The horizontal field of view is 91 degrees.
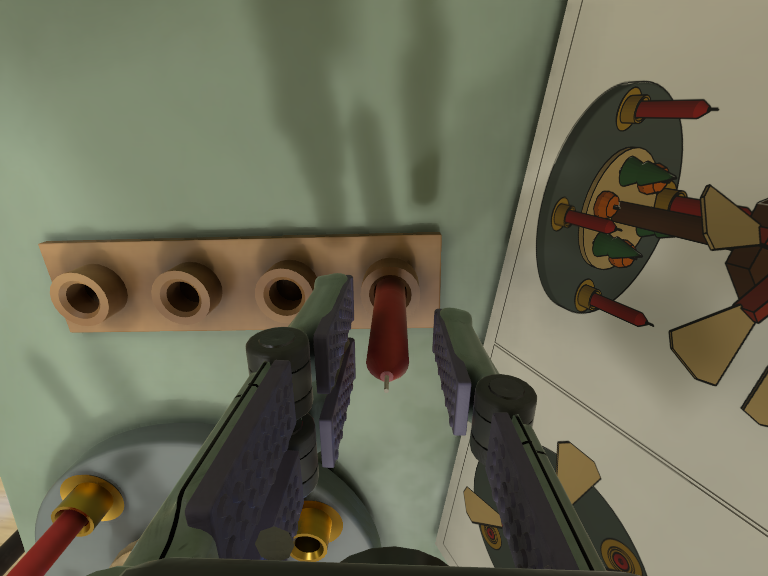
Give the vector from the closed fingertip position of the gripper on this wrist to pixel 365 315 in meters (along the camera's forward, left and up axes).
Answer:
(0.066, 0.013, 0.008)

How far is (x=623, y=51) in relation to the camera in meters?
0.131

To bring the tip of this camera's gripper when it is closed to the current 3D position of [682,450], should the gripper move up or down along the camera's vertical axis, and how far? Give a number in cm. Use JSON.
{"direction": "down", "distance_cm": 3.1}

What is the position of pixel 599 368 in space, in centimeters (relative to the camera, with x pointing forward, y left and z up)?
(14.7, -8.3, -3.1)

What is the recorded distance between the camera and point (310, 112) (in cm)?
16.9

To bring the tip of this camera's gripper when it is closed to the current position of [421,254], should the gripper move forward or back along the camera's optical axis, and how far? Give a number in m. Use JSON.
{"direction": "forward", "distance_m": 0.054}

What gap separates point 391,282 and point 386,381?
0.068 meters

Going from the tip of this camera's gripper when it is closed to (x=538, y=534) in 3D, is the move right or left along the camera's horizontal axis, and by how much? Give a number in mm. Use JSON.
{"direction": "right", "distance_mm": 22}

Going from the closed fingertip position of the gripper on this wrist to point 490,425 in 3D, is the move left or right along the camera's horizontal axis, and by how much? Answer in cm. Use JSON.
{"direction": "right", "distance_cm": 2.3}

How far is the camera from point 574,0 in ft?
0.474

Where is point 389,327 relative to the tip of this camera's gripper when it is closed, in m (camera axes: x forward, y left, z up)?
(0.001, 0.001, 0.009)

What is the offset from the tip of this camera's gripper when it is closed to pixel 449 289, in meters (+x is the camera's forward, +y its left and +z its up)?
(0.066, -0.031, 0.021)

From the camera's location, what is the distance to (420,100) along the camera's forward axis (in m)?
0.166

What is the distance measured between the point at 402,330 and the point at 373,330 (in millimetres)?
10

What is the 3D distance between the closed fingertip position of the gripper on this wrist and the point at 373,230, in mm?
76

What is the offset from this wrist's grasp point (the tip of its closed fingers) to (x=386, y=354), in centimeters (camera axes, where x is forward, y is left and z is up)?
(-1.2, 0.3, 0.2)

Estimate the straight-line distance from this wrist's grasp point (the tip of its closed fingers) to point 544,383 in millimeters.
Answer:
81

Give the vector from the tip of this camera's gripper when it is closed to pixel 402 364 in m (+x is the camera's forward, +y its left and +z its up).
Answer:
(-0.011, -0.003, -0.002)

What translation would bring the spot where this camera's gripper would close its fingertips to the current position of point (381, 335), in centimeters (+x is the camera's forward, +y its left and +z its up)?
(-0.4, 0.4, 0.6)
